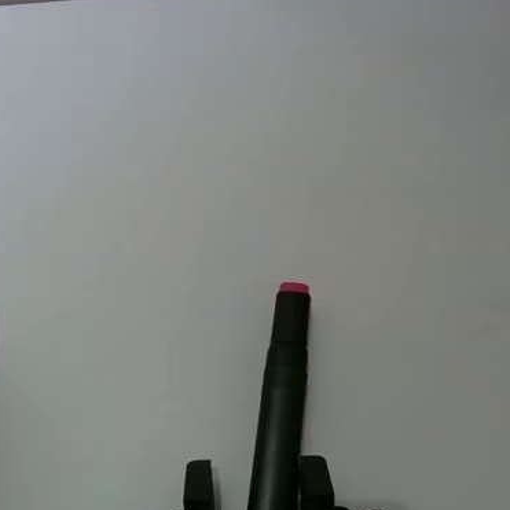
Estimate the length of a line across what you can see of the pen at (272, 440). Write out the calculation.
Actual span ≈ 1.6 cm
Opposite edges: (256, 439), (300, 444)
Span in pixels = sqrt((300 - 256)^2 + (444 - 439)^2) = 44 px
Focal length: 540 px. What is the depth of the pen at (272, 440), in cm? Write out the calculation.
Depth = focal length * actual span / span in pixels = 540 * 1.6 / 44 = 19.6 cm
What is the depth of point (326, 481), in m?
0.172
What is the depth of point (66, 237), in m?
0.247
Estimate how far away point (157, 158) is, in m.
0.270
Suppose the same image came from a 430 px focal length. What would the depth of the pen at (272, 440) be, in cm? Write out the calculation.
Depth = focal length * actual span / span in pixels = 430 * 1.6 / 44 = 15.6 cm
